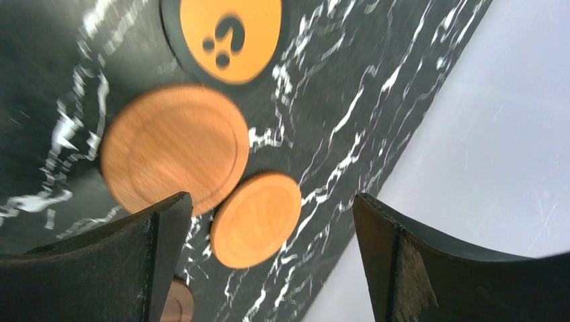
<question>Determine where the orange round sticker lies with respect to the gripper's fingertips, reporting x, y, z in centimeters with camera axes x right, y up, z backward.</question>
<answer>(-2.4, 9.8, -2.0)</answer>
